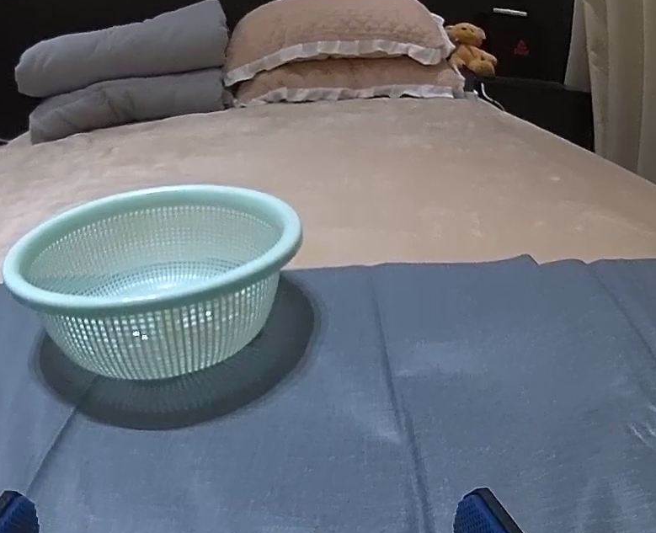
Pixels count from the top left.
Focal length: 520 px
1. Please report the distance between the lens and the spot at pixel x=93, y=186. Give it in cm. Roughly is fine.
75 cm
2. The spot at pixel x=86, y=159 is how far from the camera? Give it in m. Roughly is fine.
0.98 m
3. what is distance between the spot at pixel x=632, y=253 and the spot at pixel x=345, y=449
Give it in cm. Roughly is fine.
39 cm
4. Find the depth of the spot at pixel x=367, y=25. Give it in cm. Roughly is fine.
139 cm
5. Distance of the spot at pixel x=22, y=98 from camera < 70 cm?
nope
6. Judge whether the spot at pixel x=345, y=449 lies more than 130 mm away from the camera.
yep
